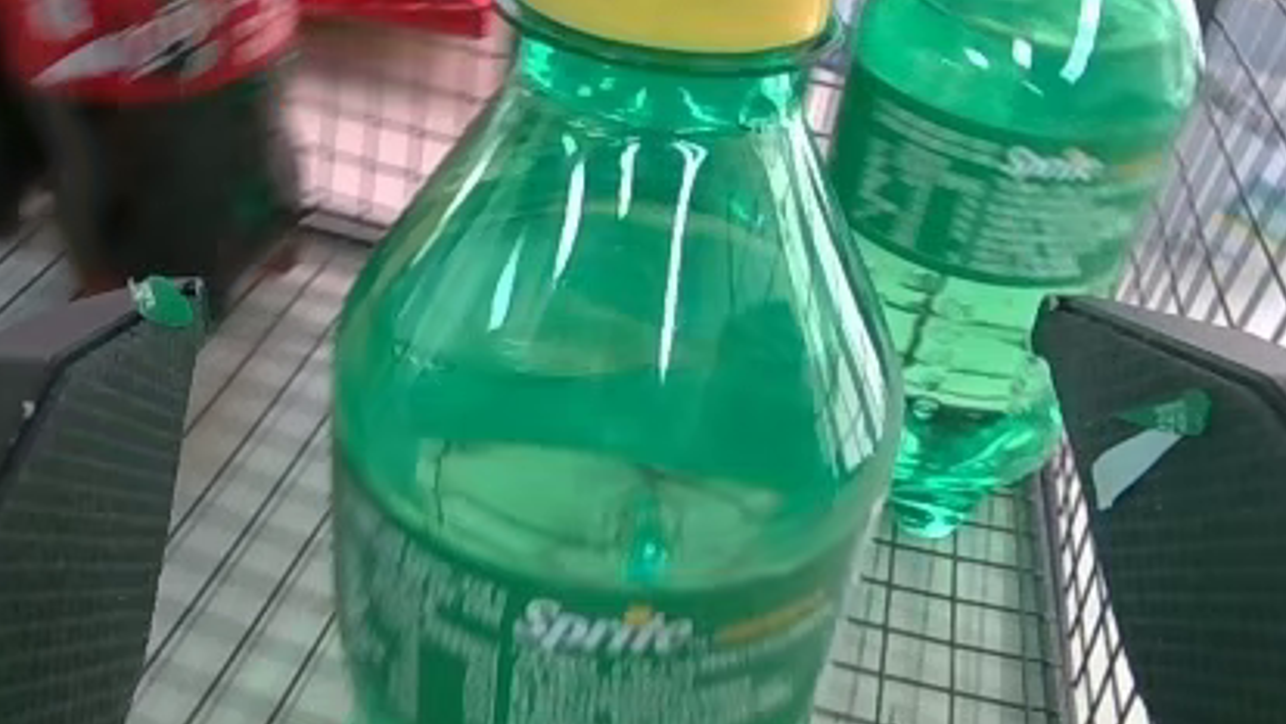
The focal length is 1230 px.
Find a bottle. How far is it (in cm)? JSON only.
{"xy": [644, 598], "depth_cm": 11.4}
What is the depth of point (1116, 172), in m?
0.214
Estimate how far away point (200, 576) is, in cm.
24.7
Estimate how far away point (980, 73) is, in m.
0.211
